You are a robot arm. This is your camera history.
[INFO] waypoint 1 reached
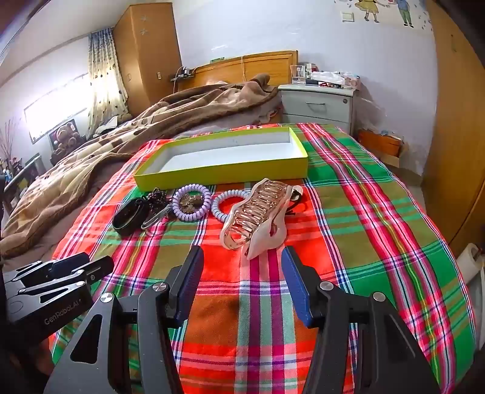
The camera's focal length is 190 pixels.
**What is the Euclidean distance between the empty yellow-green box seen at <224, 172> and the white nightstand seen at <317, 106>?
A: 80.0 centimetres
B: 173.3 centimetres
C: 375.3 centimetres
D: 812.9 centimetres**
A

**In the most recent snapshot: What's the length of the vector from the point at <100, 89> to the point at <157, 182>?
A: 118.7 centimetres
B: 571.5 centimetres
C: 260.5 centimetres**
C

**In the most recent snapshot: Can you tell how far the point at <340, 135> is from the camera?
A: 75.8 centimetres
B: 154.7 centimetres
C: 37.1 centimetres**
C

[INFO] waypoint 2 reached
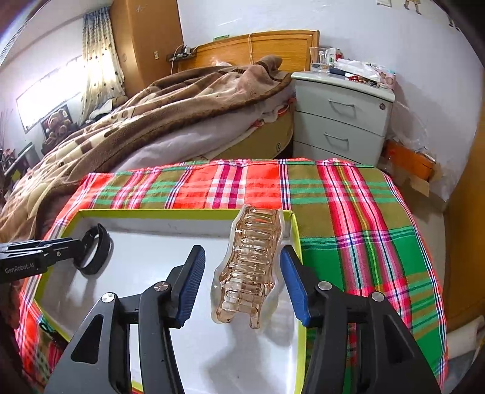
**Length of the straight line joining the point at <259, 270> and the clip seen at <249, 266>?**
0.6 centimetres.

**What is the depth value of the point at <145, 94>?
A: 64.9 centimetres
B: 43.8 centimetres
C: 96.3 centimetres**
C

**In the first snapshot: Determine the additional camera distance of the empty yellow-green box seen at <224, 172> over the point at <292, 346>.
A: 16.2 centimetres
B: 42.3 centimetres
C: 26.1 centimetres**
A

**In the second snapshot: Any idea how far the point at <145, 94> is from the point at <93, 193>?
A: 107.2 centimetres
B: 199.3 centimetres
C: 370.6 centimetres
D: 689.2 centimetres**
A

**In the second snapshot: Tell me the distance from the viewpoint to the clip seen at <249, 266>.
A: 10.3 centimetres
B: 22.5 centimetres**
A

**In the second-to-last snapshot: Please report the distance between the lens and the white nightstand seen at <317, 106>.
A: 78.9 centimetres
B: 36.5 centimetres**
A

